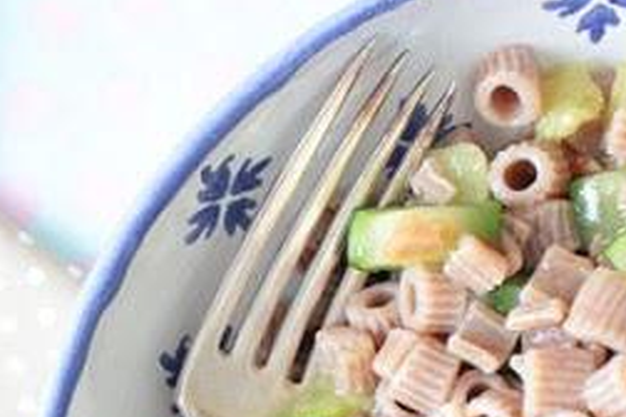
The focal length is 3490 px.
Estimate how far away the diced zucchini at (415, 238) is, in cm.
60.8
